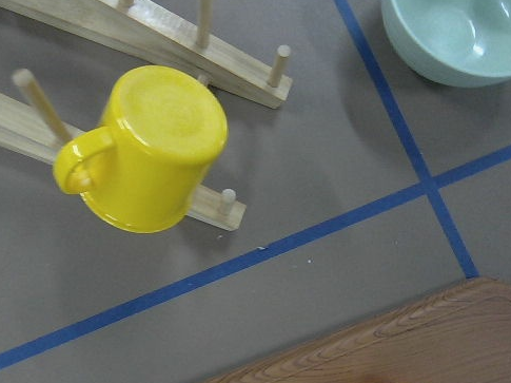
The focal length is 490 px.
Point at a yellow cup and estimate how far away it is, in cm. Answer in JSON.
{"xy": [136, 169], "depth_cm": 25.1}
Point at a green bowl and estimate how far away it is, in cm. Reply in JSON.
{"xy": [462, 35], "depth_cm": 38.2}
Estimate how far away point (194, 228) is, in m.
0.353
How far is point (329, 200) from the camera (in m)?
0.362
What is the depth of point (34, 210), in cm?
34.9
